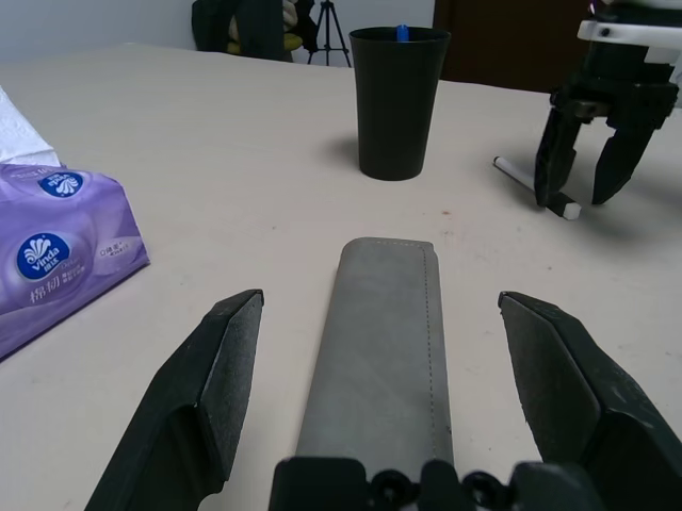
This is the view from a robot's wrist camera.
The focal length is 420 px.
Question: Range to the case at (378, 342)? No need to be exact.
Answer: Maybe 19 centimeters.

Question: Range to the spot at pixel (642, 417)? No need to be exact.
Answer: Maybe 7 centimeters.

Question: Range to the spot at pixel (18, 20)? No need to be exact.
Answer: Maybe 114 centimeters.

